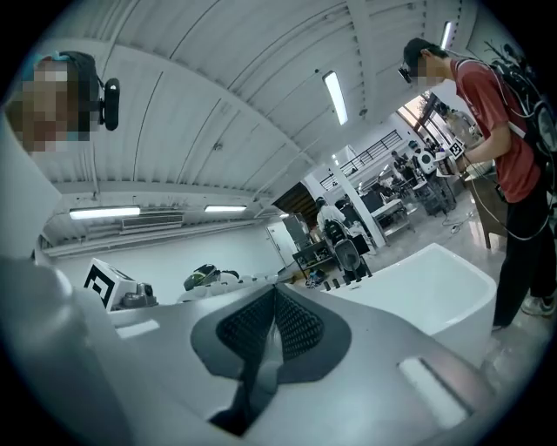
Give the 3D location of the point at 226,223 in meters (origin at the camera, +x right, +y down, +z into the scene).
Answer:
(-1.590, 0.168, 3.951)

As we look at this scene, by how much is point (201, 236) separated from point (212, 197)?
4.282 feet

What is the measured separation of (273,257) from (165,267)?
12.723ft

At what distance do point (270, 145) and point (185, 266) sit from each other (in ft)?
11.034

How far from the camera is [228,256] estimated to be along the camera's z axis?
12.487 feet

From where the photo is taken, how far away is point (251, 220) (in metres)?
4.847

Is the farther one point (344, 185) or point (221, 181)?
point (344, 185)

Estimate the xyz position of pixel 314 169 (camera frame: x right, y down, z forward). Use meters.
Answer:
(1.061, -1.390, 3.545)

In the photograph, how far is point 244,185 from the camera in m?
3.148

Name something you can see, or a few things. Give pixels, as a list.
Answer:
- mat (274,327)

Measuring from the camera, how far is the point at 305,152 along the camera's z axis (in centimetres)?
299.3

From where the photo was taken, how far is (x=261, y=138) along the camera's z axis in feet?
6.874

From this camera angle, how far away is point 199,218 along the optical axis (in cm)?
334.0

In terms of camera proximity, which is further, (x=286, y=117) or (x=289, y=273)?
(x=289, y=273)

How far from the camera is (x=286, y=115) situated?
183.8 cm

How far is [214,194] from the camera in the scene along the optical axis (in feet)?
8.365

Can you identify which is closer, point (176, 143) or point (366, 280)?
point (366, 280)

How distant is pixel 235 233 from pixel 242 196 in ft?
5.797
